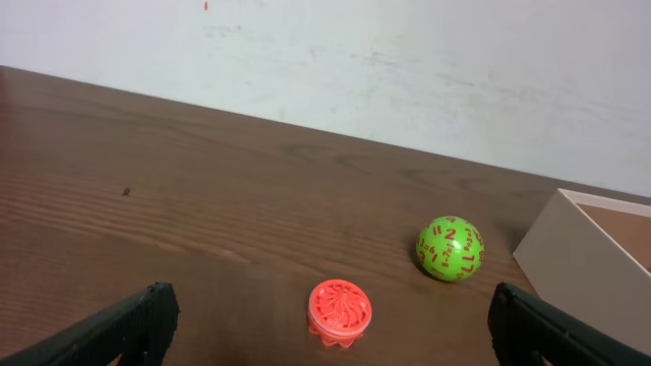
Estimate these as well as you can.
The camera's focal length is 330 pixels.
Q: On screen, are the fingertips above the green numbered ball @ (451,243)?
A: No.
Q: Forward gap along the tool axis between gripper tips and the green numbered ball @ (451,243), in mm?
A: Around 188 mm.
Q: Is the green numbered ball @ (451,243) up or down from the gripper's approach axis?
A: Down.
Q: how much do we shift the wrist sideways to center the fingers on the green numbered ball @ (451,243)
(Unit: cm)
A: Right: 11.8 cm.
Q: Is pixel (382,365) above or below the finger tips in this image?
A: Below.
